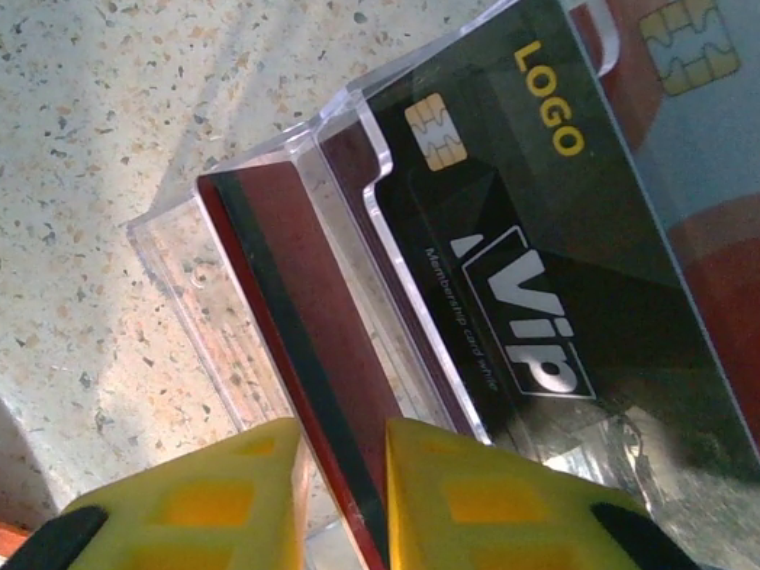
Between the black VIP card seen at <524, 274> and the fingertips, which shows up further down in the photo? the fingertips
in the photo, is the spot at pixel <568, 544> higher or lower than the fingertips lower
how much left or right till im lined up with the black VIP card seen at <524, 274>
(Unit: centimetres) 2.6 right
